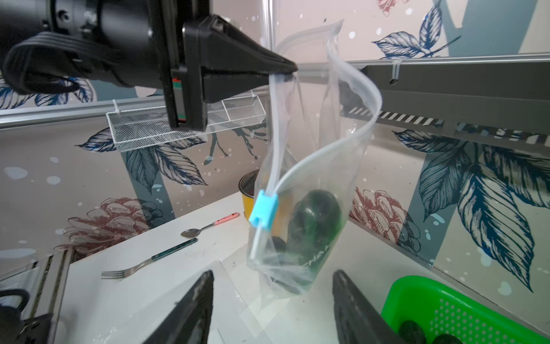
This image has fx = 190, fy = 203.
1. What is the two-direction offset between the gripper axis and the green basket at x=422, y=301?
Right 261 mm, then down 257 mm.
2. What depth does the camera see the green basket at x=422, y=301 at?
About 339 mm.
